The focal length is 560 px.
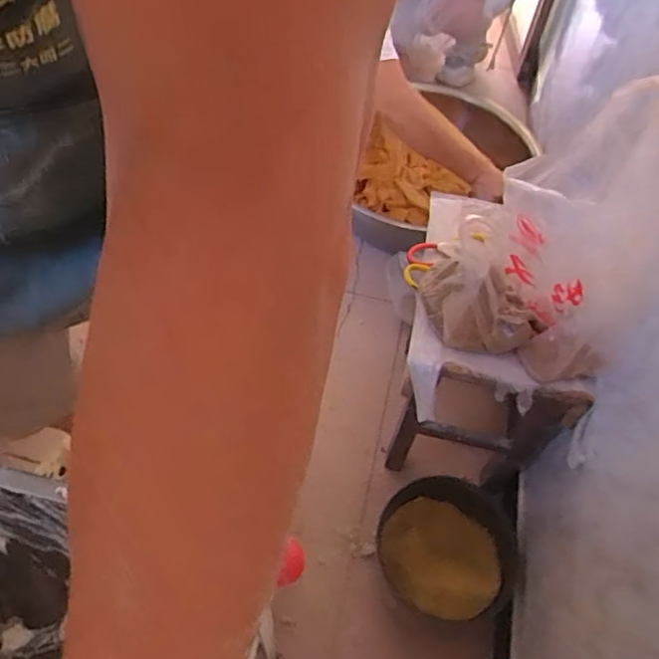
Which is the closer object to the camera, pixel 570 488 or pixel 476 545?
pixel 570 488

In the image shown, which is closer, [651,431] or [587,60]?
[651,431]

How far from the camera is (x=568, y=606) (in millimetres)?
735

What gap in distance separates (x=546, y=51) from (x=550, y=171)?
1.175 meters

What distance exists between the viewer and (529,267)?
2.344 feet

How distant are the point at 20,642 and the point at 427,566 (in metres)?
0.643

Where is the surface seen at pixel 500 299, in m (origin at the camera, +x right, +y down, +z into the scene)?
(0.238, -0.042, 0.789)

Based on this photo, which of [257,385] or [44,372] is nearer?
[257,385]

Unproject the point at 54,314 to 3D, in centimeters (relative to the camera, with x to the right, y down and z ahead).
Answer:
(-27.3, -1.5, 56.0)

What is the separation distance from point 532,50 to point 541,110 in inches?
16.43

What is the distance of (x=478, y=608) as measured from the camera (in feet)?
2.944

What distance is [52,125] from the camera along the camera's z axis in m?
0.406

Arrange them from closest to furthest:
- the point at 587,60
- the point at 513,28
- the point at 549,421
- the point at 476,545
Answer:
1. the point at 549,421
2. the point at 476,545
3. the point at 587,60
4. the point at 513,28

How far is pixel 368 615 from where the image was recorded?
3.096ft

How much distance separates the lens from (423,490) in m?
1.042

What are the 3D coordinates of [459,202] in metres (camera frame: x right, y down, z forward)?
(0.232, -0.227, 1.011)

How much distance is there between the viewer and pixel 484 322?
793 mm

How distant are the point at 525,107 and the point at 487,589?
4.622 ft

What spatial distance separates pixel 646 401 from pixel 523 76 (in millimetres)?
1546

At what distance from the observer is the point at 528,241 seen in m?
0.704

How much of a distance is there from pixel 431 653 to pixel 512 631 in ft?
0.463

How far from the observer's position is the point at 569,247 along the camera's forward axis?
672 millimetres

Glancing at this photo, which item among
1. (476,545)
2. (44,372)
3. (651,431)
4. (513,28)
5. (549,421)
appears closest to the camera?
(651,431)
